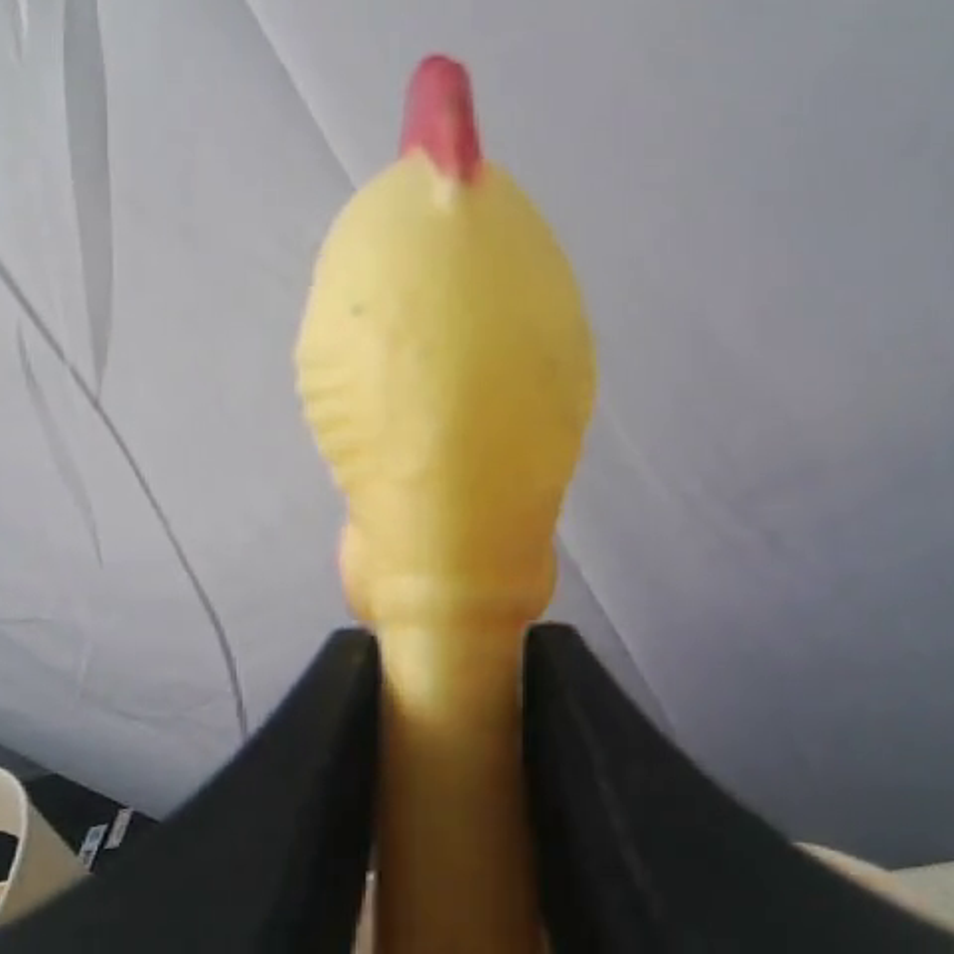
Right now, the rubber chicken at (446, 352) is 46 mm from the gripper tips.
